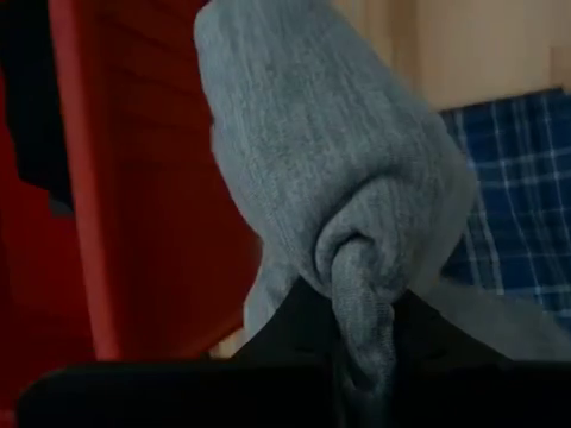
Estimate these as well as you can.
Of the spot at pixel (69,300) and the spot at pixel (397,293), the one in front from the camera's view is the spot at pixel (397,293).
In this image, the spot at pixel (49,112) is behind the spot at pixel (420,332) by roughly 376 mm.
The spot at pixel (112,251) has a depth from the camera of 228 mm.
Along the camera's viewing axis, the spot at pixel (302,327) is 68 mm out.
